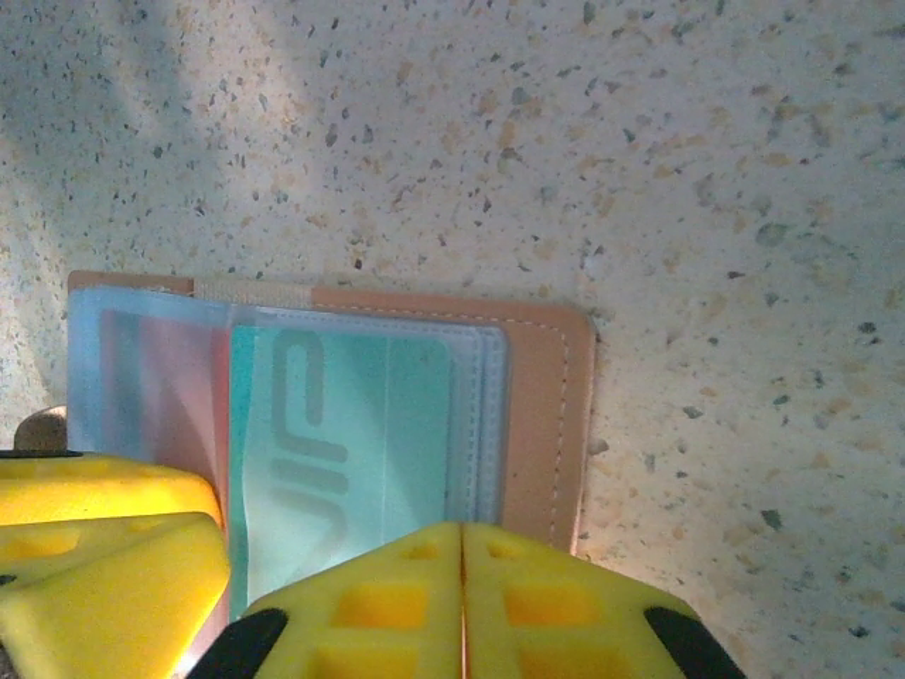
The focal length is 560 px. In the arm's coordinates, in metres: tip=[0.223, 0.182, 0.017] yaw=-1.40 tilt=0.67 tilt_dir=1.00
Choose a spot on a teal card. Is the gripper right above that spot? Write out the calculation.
Teal card: pixel (368, 425)
Spot straight below the gripper: (489, 532)
Error right in the image ≈ -0.021 m
Error up in the image ≈ 0.020 m
Image right, in the arm's axes = (cos(yaw), sin(yaw)) = (cos(-1.40), sin(-1.40)) = (0.170, -0.985)
Image up, in the arm's axes = (-sin(yaw), cos(yaw)) = (0.985, 0.170)
Move = error right * image right + error up * image up = -0.021 * (0.170, -0.985) + 0.020 * (0.985, 0.170) = (0.016, 0.024) m
Goal = tip + move = (0.223, 0.182) + (0.016, 0.024) = (0.239, 0.206) m
Distance to move = sqrt(0.016^2 + 0.024^2) = 0.029 m
Lined up (within 0.02 m)? 0.029 >= 0.02, so no
